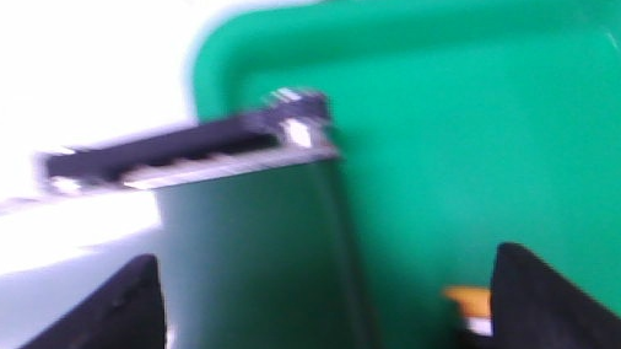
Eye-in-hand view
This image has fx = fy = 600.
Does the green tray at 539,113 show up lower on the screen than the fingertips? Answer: No.
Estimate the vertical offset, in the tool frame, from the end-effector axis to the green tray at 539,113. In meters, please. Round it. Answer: 0.04 m down.
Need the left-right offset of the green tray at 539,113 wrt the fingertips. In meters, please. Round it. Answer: 0.11 m to the right.
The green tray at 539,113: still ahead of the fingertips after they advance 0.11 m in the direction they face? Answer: yes
